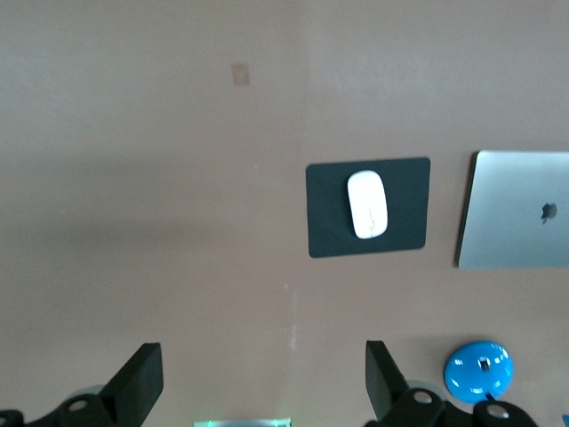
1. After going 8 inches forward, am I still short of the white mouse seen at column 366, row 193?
Yep
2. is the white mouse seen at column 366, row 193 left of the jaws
Nope
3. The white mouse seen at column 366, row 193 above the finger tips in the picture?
Yep
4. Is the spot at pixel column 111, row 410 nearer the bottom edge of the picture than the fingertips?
Yep
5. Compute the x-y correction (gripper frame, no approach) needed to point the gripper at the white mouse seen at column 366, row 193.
Right 5.3 inches; up 2.6 inches
